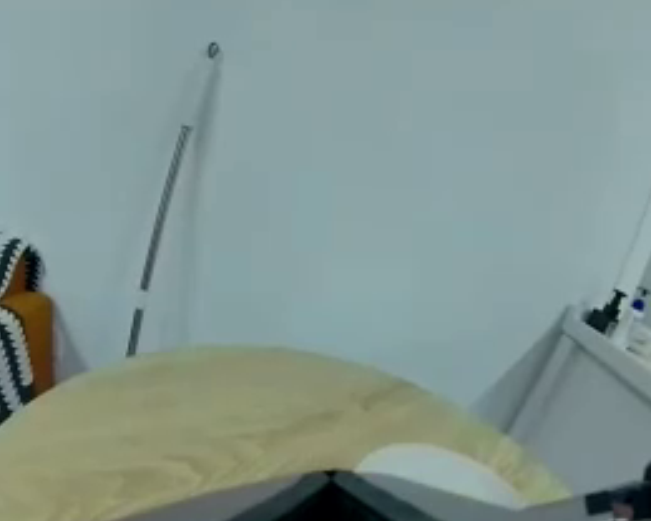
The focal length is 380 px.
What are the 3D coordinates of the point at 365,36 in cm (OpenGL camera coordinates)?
(8.0, 45.7, -71.7)

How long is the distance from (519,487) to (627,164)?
909 mm

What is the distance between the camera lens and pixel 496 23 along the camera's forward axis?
724 millimetres

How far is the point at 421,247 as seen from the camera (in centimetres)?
84.7

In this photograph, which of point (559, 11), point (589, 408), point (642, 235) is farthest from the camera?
point (642, 235)

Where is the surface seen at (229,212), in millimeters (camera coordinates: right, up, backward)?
(-202, 103, -791)

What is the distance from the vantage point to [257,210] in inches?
31.25

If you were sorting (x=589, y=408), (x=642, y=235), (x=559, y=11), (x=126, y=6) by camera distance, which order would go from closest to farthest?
1. (x=126, y=6)
2. (x=559, y=11)
3. (x=589, y=408)
4. (x=642, y=235)

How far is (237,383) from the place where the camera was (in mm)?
427

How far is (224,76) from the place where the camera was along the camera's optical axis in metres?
0.717

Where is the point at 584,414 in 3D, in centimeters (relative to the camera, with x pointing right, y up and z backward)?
(65.4, -37.8, -79.6)

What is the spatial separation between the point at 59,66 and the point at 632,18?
1.356 meters

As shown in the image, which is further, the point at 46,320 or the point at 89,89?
the point at 46,320

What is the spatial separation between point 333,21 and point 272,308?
24.65 inches

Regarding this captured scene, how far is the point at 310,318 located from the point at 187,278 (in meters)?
0.295

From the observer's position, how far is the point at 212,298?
83.7 centimetres

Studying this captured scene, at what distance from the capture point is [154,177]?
0.758 meters

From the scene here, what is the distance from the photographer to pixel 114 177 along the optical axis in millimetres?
749

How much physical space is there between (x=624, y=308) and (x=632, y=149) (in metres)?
0.418

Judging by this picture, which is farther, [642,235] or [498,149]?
[642,235]

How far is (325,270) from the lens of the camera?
84.3cm

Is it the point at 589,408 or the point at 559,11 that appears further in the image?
the point at 589,408

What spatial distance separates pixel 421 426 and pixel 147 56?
0.827m
